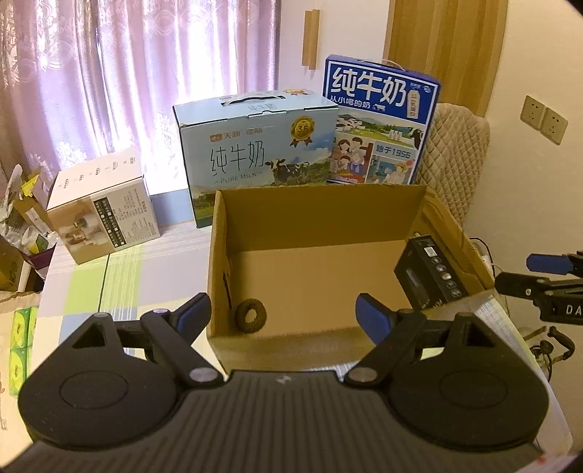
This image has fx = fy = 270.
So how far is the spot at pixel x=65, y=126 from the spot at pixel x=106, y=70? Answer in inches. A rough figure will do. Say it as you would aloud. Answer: Fourteen inches.
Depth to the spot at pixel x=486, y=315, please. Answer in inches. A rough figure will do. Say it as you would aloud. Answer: Fourteen inches.
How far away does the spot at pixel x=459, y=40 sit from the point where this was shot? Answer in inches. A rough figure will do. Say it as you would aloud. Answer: Nineteen inches.
